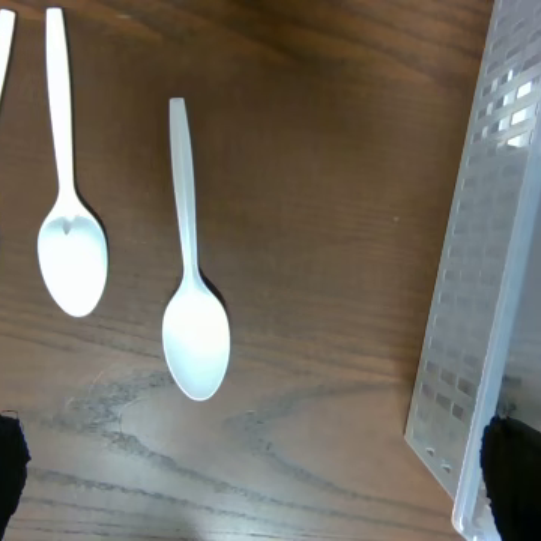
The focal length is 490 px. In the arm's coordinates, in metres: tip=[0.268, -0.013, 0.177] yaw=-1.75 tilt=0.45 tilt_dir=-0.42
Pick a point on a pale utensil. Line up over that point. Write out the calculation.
Pale utensil: at (196, 335)
Spot straight below the gripper: (209, 323)
Offset right in the image ≈ -0.008 m
Offset up in the image ≈ -0.007 m
Image right, in the arm's axes = (cos(yaw), sin(yaw)) = (cos(-1.75), sin(-1.75)) = (-0.178, -0.984)
Image up, in the arm's axes = (-sin(yaw), cos(yaw)) = (0.984, -0.178)
Move = offset right × image right + offset up × image up = -0.008 × (-0.178, -0.984) + (-0.007) × (0.984, -0.178) = (-0.005, 0.009) m
New position = tip + move = (0.268, -0.013) + (-0.005, 0.009) = (0.263, -0.004) m
Length of the move = √((-0.005)² + 0.009²) = 0.010 m
Lined up to begin with (within 0.02 m)? 0.010 < 0.02, so yes
